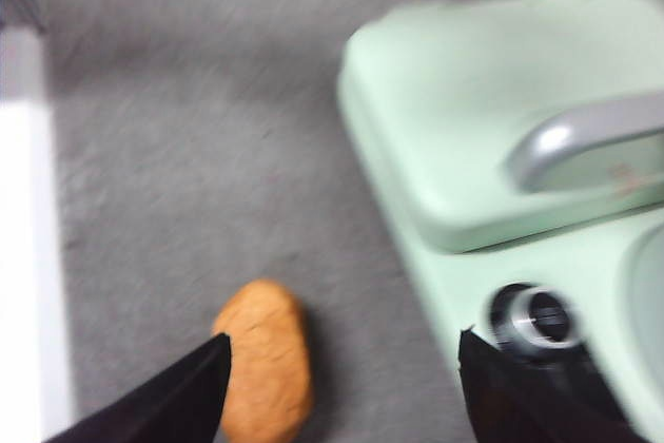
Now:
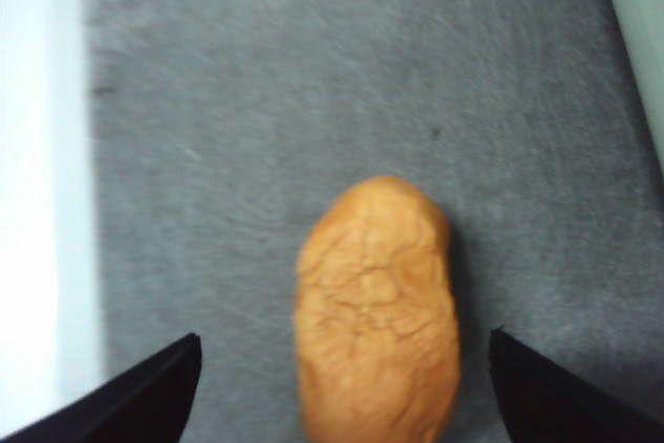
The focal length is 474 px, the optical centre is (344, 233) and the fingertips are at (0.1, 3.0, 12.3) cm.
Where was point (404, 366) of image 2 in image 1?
[276, 374]
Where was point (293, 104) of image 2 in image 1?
[203, 247]
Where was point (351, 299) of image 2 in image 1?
[244, 343]
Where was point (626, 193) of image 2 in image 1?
[401, 284]
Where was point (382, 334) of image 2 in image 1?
[263, 359]
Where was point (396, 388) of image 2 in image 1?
[274, 387]
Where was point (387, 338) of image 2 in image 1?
[266, 361]
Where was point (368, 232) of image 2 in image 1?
[253, 307]
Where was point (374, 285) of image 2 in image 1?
[257, 334]
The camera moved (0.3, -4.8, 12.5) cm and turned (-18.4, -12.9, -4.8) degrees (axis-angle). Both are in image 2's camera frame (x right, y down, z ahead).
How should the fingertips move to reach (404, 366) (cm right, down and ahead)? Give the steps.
Match in image 1: (276, 374)
Lens distortion: small
With the camera's turn undone = (276, 374) rotated by (18.4, 12.9, 4.8) degrees = (380, 215)
Shift in y = 215 - 366 = -151 px
Pixels from centre = 215 - 233 = -18 px
Depth = (focal length * move down - pixels from centre * move ahead) / shift = (474 * (-4.8) - (-18) * 12.5) / (-151) = (-2275.2 - (-225)) / (-151) = -2050.2 / (-151) = 13.6 cm
Right of the camera = (x - centre x) * depth / focal length = (404 - 344) * 13.6 / 474 = 1.7 cm
Down from the camera = (y - centre y) * depth / focal length = (366 - 233) * 13.6 / 474 = 3.8 cm
From the fingertips = (right, down, depth) - fingertips = (1.7, 3.8, 13.6) - (0.1, 3.0, 12.3) = (1.6, 0.8, 1.3) cm
Would closing now pinch that exact spot? maybe
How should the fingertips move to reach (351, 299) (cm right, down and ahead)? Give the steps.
Match in image 1: (244, 343)
Lens distortion: small
With the camera's turn undone = (244, 343) rotated by (18.4, 12.9, 4.8) degrees = (352, 184)
Shift in y = 184 - 299 = -115 px
Pixels from centre = 184 - 233 = -49 px
Depth = (focal length * move down - pixels from centre * move ahead) / shift = (474 * (-4.8) - (-49) * 12.5) / (-115) = (-2275.2 - (-612.5)) / (-115) = -1662.7 / (-115) = 14.5 cm
Right of the camera = (x - centre x) * depth / focal length = (351 - 344) * 14.5 / 474 = 0.2 cm
Down from the camera = (y - centre y) * depth / focal length = (299 - 233) * 14.5 / 474 = 2.0 cm
From the fingertips = (right, down, depth) - fingertips = (0.2, 2.0, 14.5) - (0.1, 3.0, 12.3) = (0.1, -1.0, 2.2) cm
Would closing now pinch that exact spot? no
